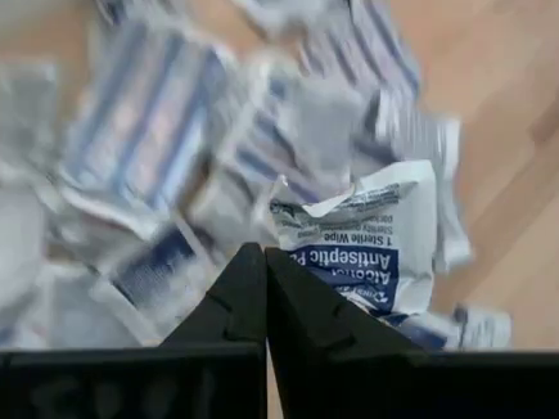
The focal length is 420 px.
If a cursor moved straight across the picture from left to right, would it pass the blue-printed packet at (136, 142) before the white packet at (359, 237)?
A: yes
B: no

A

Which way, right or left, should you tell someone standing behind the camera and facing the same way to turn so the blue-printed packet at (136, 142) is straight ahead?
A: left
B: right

A

